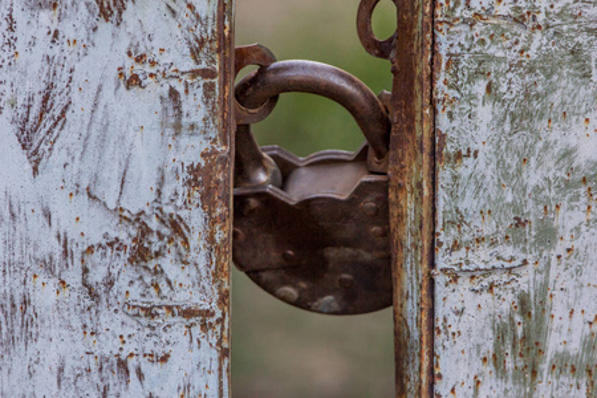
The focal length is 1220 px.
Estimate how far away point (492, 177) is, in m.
0.50
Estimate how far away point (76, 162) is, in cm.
48.7
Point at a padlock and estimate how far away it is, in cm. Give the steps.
Position in the image: (312, 197)
Endpoints: (285, 61), (336, 313)
Apparent size = √((336 − 285)² + (313 − 61)²) = 257 px
Actual size ≈ 12.0 cm
Depth = focal length × actual size ÷ apparent size = 1220 × 12.0 ÷ 257 = 57.0 cm
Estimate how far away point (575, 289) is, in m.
0.51
